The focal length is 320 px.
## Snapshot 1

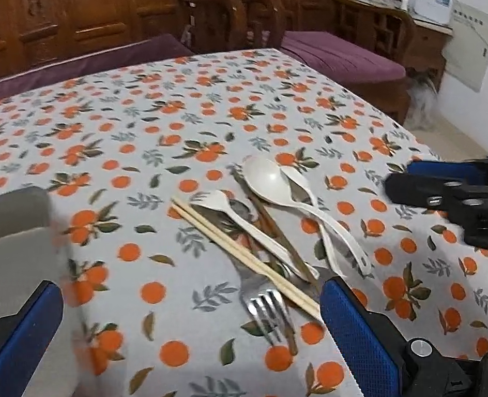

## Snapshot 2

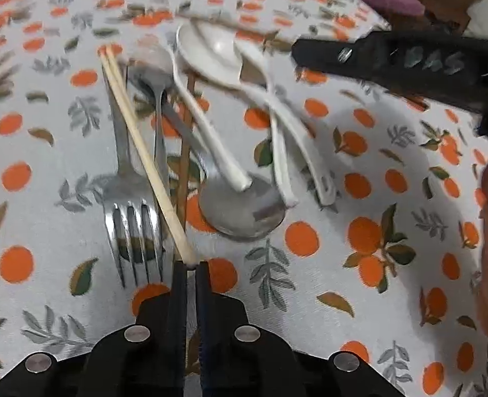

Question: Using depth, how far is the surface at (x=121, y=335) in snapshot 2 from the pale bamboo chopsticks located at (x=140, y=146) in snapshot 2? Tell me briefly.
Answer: 13.1 cm

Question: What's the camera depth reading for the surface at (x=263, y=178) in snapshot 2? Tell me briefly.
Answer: Depth: 19.2 cm.

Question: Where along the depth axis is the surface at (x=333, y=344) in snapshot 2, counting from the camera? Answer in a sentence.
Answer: It's roughly 15.1 cm from the lens.

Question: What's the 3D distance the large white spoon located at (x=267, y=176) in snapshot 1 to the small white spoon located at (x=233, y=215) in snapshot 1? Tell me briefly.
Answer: Close to 6.9 cm.

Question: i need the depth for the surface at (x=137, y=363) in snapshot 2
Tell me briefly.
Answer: 6.9 cm.

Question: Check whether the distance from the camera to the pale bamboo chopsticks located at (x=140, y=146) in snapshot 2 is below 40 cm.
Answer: yes

